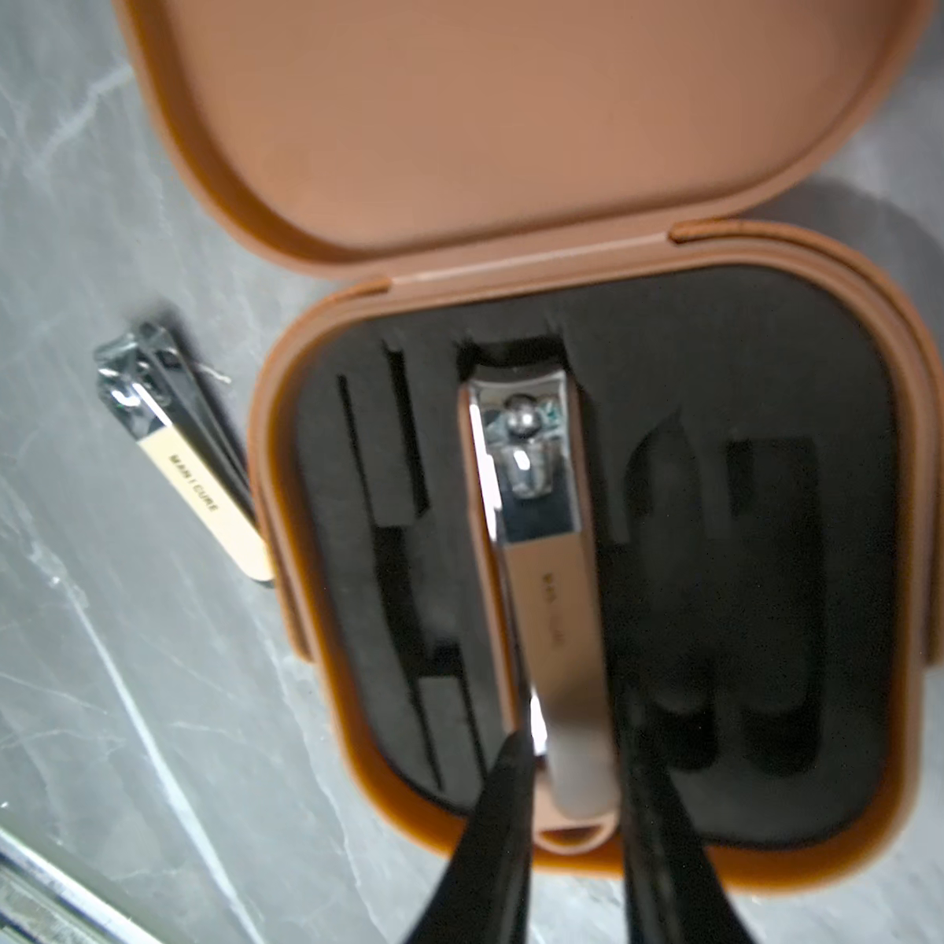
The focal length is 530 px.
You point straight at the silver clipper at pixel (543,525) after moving 0.001 meters left and 0.042 meters up.
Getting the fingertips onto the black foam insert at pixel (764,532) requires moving 0.034 meters right, 0.041 meters up and 0.009 meters forward.
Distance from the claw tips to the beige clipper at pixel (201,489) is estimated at 0.089 meters.
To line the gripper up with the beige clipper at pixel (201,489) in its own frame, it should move 0.075 meters left and 0.033 meters up.
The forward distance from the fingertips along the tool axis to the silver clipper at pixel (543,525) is 0.010 meters.
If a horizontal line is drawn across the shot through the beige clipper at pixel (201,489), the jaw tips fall below it.
